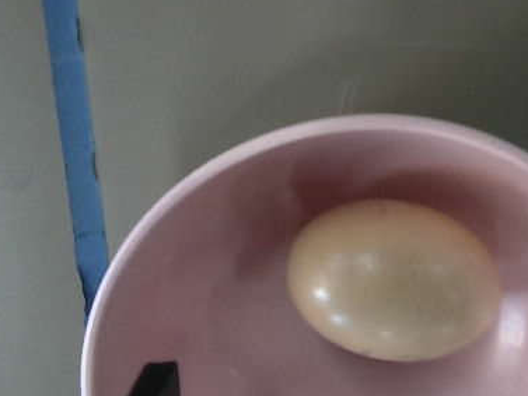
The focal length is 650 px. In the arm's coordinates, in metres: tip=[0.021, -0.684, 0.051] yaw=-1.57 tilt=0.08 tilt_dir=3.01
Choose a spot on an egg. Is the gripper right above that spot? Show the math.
Egg: at (392, 277)
Where the gripper would land: (370, 354)
Error right in the picture ≈ 0.005 m
Error up in the picture ≈ 0.021 m
Picture right, in the arm's axes = (cos(yaw), sin(yaw)) = (cos(-1.57), sin(-1.57)) = (0.001, -1.000)
Picture up, in the arm's axes = (-sin(yaw), cos(yaw)) = (1.000, 0.001)
Move = error right × picture right + error up × picture up = 0.005 × (0.001, -1.000) + 0.021 × (1.000, 0.001) = (0.021, -0.005) m
New position = tip + move = (0.021, -0.684) + (0.021, -0.005) = (0.042, -0.689) m
Length of the move = √(0.021² + (-0.005)²) = 0.022 m
Lined up (within 0.02 m)? 0.022 ≥ 0.02, so no
